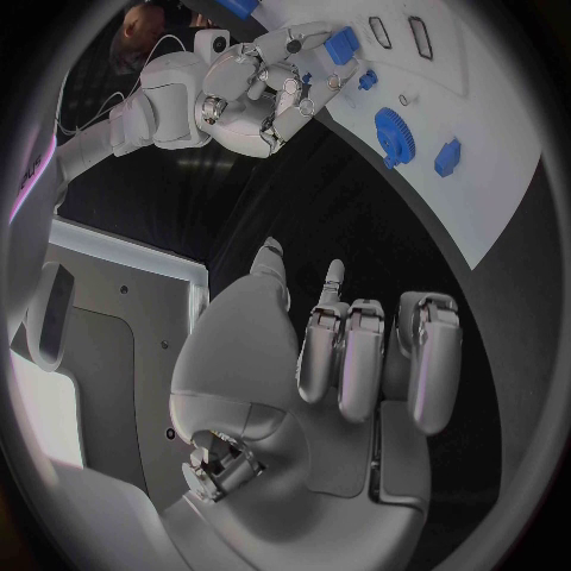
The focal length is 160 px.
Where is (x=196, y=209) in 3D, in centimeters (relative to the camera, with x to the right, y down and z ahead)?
(-77.5, -51.6, 122.3)

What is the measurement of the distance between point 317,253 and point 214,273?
130.6 centimetres

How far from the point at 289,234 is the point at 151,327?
146.6 centimetres

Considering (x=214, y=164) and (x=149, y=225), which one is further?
(x=149, y=225)

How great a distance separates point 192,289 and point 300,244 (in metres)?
1.476

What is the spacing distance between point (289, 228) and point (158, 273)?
1.562 m

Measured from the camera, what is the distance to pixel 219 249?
146.6 cm

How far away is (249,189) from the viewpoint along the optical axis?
1125mm

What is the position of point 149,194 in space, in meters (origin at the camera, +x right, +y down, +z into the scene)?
(-1.128, -0.591, 0.967)

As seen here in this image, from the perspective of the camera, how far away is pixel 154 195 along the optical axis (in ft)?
3.253

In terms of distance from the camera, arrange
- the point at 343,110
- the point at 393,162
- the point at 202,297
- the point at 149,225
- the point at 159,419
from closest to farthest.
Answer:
1. the point at 393,162
2. the point at 343,110
3. the point at 159,419
4. the point at 149,225
5. the point at 202,297

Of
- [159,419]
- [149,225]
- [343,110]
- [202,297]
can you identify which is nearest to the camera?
[343,110]

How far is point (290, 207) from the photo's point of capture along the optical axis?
0.690 m

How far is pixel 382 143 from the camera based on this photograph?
0.150 meters

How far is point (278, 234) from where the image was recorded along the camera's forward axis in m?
0.763

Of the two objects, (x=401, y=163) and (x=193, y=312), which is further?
(x=193, y=312)

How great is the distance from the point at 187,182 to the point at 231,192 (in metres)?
0.358

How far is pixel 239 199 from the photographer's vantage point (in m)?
1.230

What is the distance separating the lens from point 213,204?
1217mm

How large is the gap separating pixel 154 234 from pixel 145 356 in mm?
966

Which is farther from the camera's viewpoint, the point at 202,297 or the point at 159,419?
the point at 202,297

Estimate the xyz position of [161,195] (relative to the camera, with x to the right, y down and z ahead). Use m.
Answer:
(-1.027, -0.582, 1.016)

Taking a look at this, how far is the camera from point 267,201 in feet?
2.823
